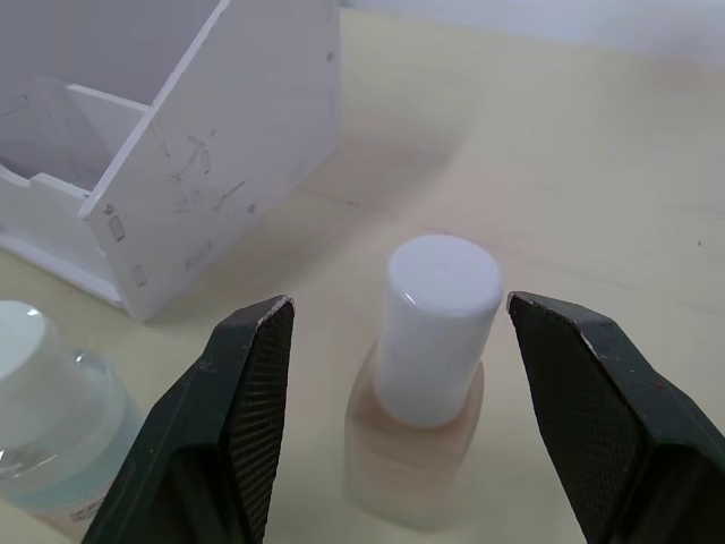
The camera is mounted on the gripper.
So how far away from us is point column 154, row 304 in this picture in centimeters? Number only.
=> 21.0
Is point column 30, row 410 less than 5 centimetres out from the lens?
=> no
How far is point column 180, row 271 from me, looking through this camera in centimeters? Number only.
=> 21.8
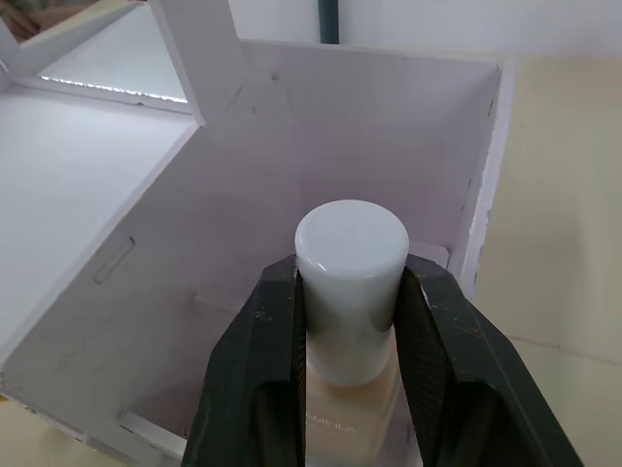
So how far away from us is the white cap at column 351, row 243 in this picture in centimeters? Number only.
=> 8.1
Is point column 444, row 67 less than 33 centimetres out from the lens?
=> yes
How far is point column 352, row 404 from me, looking through this camera in centimeters? Number only.
=> 10.0
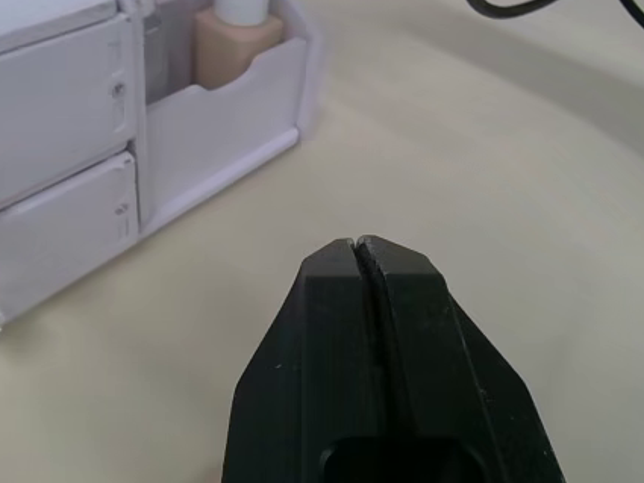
So how far away from us is the white cap at column 237, row 18 in this picture in centimeters? Number only.
=> 26.7
Is point column 99, row 82 less than 30 centimetres out from the lens?
=> yes
How far is point column 262, row 135 from me, looking through this camera in centimeters? Number only.
=> 29.9
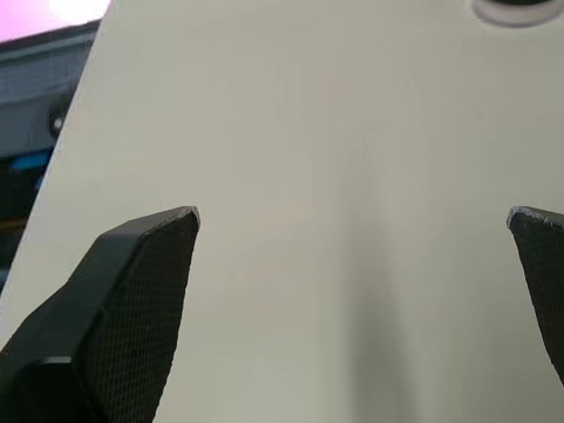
So how far away from us is point column 401, row 268 in this picture in centimeters? Number only.
=> 19.2
Is point column 359, row 142 less than 50 centimetres out from the lens?
=> yes
How far is point column 378, row 215 from me, looking through this camera in centimeters? Number only.
=> 21.1
